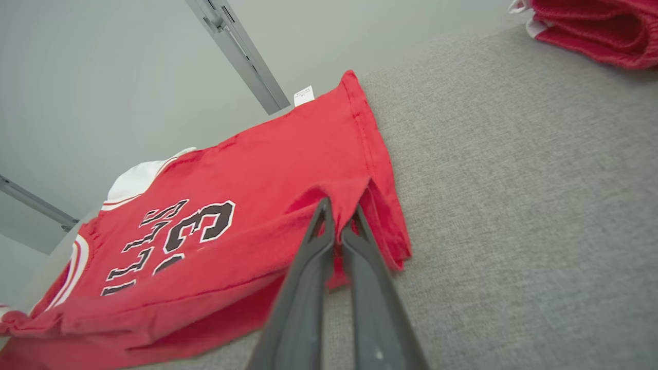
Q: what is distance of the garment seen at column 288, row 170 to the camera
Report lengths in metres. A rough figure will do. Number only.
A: 0.23
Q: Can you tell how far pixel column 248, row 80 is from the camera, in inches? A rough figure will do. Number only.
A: 25
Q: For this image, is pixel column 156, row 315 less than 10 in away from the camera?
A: yes
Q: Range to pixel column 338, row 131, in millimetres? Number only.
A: 232
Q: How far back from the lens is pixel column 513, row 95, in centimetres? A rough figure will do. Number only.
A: 18
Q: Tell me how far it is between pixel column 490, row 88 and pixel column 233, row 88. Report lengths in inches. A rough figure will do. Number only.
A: 24
